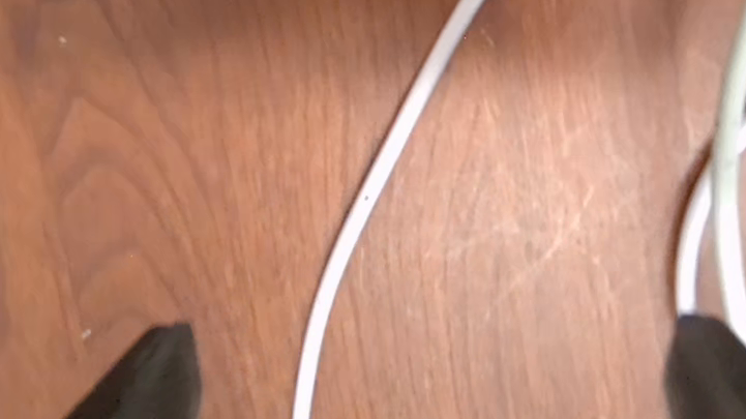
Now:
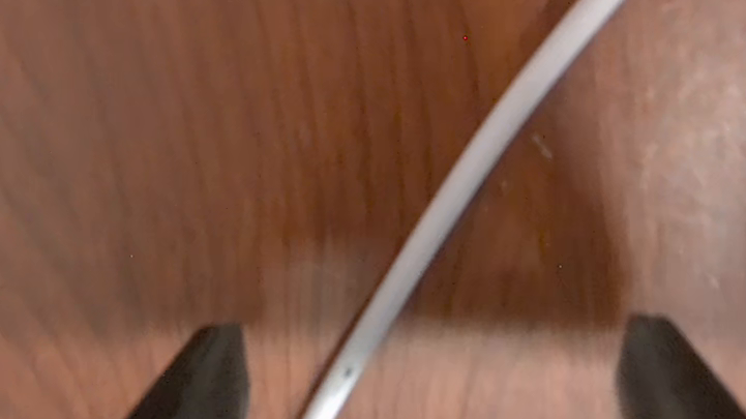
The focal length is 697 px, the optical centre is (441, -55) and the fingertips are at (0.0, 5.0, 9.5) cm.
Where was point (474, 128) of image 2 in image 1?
[443, 24]
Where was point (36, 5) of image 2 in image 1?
out of view
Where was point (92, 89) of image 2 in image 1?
[201, 10]
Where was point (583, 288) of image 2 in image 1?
[521, 135]
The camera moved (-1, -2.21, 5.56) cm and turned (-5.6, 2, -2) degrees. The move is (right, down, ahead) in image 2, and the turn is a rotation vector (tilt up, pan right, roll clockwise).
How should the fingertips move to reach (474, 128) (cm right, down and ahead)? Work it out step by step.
Match in image 1: (443, 24)
Lens distortion: small
Without the rotation = (443, 24) rotated by (5.6, -2, 2) degrees = (417, -45)
Parallax in y = -45 - 128 = -173 px
Pixels from centre = -45 - (-55) = 10 px
Depth = (focal length * move down - pixels from centre * move ahead) / parallax = (697 * (-2.21) - 10 * 5.56) / (-173) = (-1540.37 - 55.6) / (-173) = -1595.97 / (-173) = 9.2 cm
Right of the camera = (x - centre x) * depth / focal length = (474 - 441) * 9.2 / 697 = 0.4 cm
Down from the camera = (y - centre y) * depth / focal length = (128 - (-55)) * 9.2 / 697 = 2.4 cm
Offset = (right, down, depth) - fingertips = (0.4, 2.4, 9.2) - (0.0, 5.0, 9.5) = (0.4, -2.6, -0.3) cm
Would the fingertips close on that exact spot? no
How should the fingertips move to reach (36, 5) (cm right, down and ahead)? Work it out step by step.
Match in image 1: out of view, so can't triangulate
Estimated depth: about 9.5 cm
Right of the camera = (x - centre x) * depth / focal length = (36 - 441) * 9.5 / 697 = -5.5 cm
Down from the camera = (y - centre y) * depth / focal length = (5 - (-55)) * 9.5 / 697 = 0.8 cm
Offset = (right, down, depth) - fingertips = (-5.5, 0.8, 9.5) - (0.0, 5.0, 9.5) = (-5.5, -4.2, 0.0) cm
Would the fingertips close on that exact spot? no
